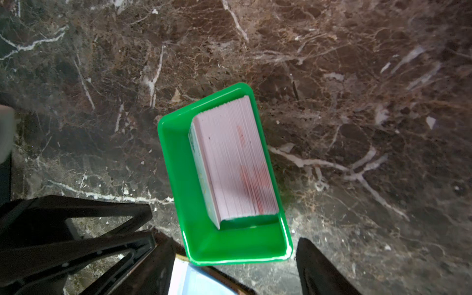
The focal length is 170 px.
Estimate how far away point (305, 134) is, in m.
0.151
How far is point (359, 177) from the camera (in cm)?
13.9
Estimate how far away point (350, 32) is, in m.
0.136
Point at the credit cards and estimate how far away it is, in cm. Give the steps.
Pixel: (235, 158)
Edges: (215, 107), (245, 216)
Size in the image = sqrt((245 - 215)^2 + (216 - 107)^2) = 113 px
True size ≈ 8.4 cm
Distance from the camera = focal length * true size / size in the image = 170 * 8.4 / 113 = 12.6 cm
